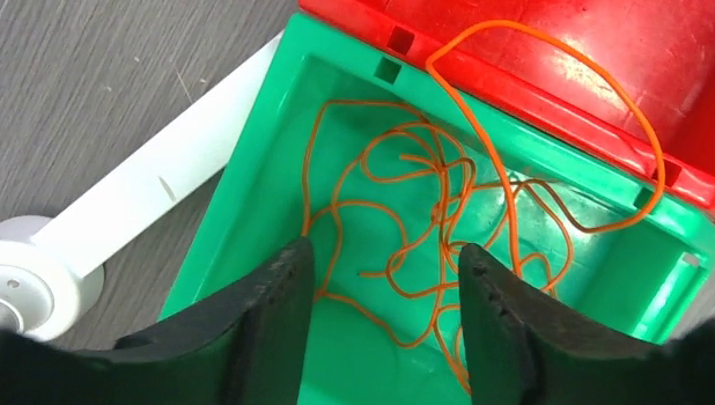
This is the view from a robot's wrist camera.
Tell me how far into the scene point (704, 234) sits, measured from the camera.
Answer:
The distance between the camera and point (704, 234) comes out to 0.153 metres.
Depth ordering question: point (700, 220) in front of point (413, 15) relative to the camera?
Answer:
yes
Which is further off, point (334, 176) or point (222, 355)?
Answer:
Between point (334, 176) and point (222, 355), the one lying at greater depth is point (334, 176).
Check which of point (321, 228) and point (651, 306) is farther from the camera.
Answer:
Of point (321, 228) and point (651, 306), the camera is farther from point (321, 228).
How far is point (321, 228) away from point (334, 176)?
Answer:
The real-world distance between point (321, 228) and point (334, 176) is approximately 0.026 metres.
